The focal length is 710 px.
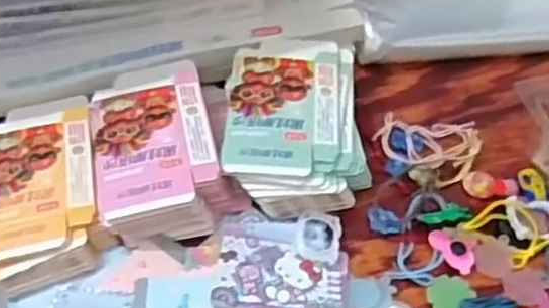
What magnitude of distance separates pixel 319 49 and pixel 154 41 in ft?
0.45

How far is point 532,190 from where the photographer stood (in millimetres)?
534

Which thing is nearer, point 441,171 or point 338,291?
point 338,291

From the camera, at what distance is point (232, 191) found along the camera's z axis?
20.45 inches

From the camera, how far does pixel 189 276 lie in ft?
1.54

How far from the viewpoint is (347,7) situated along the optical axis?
0.63 m

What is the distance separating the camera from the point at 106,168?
0.50 metres

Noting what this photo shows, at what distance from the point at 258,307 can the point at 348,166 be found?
122 millimetres

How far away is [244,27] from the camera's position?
60.2 cm

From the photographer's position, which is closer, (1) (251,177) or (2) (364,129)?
(1) (251,177)

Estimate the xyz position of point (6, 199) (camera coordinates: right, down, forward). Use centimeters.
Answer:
(-18.8, 3.2, 49.5)

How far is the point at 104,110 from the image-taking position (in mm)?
537

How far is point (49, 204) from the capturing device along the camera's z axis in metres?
0.49

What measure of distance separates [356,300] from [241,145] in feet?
0.44

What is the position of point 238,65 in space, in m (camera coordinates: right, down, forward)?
(-0.029, -0.071, 0.570)

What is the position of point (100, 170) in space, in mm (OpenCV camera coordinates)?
(-124, 12, 503)

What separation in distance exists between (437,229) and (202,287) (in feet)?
0.56

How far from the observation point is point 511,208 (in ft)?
1.68

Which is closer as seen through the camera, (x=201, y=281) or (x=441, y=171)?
(x=201, y=281)

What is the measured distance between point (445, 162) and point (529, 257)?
93 millimetres

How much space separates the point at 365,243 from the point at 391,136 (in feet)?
0.33

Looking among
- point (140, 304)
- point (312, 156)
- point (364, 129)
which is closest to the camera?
point (140, 304)

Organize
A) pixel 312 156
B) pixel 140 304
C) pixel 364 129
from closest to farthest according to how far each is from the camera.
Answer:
pixel 140 304 < pixel 312 156 < pixel 364 129
